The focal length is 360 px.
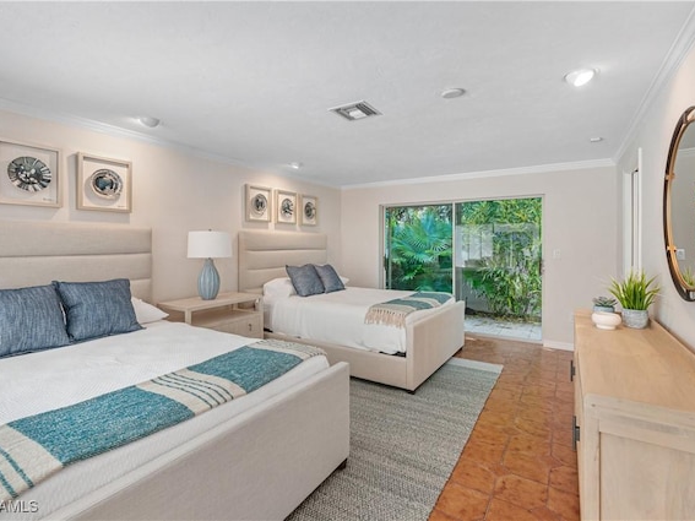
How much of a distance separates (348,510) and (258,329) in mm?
2272

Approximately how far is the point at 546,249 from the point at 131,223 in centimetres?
470

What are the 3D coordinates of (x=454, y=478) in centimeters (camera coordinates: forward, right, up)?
(204, 60, -123)

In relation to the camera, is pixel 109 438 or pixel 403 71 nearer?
pixel 109 438

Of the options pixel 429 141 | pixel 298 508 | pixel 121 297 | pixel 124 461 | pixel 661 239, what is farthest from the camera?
pixel 429 141

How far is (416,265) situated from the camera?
581 cm

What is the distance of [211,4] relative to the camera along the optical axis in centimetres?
153

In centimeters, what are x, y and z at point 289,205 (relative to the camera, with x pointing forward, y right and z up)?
(499, -80, 76)

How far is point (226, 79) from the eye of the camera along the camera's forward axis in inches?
87.4

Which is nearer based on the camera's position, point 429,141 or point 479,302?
point 429,141

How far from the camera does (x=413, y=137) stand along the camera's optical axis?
3418 mm

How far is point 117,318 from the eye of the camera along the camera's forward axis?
8.14 ft

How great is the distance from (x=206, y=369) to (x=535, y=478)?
189 centimetres

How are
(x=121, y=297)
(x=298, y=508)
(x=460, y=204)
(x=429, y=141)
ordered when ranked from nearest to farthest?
(x=298, y=508)
(x=121, y=297)
(x=429, y=141)
(x=460, y=204)

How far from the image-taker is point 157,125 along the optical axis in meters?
3.06

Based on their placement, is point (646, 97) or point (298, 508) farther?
point (646, 97)

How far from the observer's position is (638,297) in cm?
220

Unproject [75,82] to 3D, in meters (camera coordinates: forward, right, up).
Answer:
(2.25, -1.70, 1.11)

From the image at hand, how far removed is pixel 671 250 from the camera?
1.95 metres

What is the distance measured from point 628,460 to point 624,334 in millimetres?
1110

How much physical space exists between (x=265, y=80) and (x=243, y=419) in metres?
1.92

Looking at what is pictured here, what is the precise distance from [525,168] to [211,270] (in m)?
3.99

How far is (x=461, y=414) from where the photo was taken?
2.78 meters
